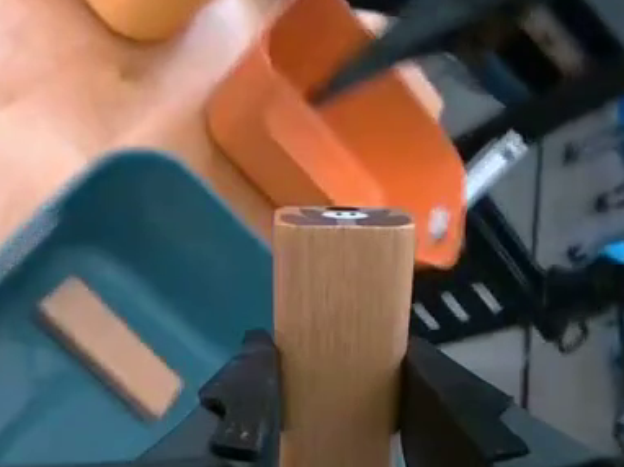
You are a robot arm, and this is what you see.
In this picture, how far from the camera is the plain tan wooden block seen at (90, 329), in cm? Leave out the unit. 24.7
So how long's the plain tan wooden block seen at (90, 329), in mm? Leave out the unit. 78
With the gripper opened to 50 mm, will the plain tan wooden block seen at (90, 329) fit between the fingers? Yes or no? yes
